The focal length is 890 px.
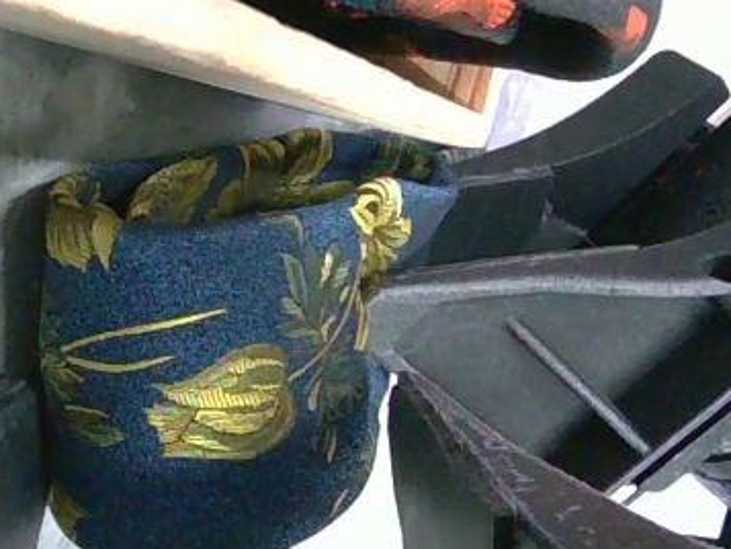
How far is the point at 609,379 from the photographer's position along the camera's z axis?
7.93 inches

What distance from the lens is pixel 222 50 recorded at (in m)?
0.082

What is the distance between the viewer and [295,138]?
0.162m

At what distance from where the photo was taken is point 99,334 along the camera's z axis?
0.123 meters

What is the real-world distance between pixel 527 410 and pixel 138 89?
110mm

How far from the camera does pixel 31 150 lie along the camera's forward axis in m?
0.130

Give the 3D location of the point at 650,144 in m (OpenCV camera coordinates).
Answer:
(0.070, -0.032, 0.232)

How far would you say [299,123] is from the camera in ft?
0.672

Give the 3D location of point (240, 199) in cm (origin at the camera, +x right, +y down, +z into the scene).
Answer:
(-2.1, -1.3, 14.8)

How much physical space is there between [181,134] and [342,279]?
0.050 meters

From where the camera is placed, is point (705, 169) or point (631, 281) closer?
point (631, 281)

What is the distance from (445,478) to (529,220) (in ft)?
0.391

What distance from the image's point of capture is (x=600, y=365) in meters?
0.198

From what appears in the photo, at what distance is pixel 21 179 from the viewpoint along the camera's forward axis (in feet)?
0.425

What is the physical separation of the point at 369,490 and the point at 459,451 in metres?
0.250

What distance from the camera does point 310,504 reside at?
140 mm

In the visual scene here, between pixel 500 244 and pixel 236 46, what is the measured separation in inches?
5.25

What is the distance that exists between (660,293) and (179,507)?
103 mm

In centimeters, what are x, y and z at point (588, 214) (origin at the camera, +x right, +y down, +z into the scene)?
(5.5, -1.5, 23.1)

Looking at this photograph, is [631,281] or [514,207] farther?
[514,207]

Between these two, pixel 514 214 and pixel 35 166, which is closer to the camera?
pixel 35 166

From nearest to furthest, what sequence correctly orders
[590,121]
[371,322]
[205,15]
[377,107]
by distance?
1. [205,15]
2. [377,107]
3. [371,322]
4. [590,121]

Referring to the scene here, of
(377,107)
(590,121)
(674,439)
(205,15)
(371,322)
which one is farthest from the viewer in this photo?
(590,121)
